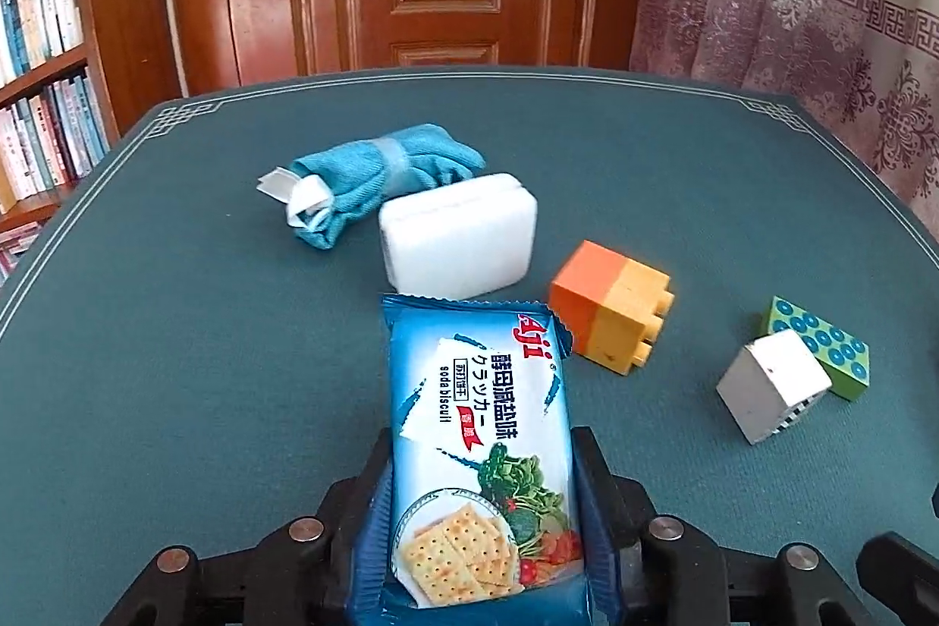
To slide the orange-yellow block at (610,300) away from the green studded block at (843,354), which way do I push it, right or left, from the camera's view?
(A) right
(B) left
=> B
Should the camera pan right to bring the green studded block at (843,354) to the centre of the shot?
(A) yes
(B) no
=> A
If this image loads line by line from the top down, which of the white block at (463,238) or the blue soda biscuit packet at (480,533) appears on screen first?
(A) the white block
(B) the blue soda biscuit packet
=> A
